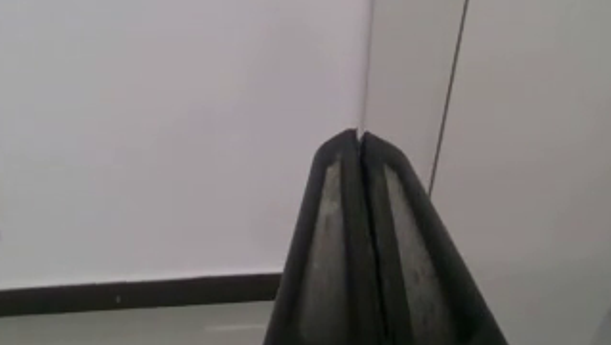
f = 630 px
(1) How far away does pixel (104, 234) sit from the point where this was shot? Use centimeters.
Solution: 82.9 cm
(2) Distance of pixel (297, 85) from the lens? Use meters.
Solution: 0.705 m
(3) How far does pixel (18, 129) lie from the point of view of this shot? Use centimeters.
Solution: 70.4 cm
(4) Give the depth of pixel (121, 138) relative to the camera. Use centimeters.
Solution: 72.8 cm
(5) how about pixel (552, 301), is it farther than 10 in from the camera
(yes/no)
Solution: Yes
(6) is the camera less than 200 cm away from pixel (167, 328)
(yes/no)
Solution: Yes
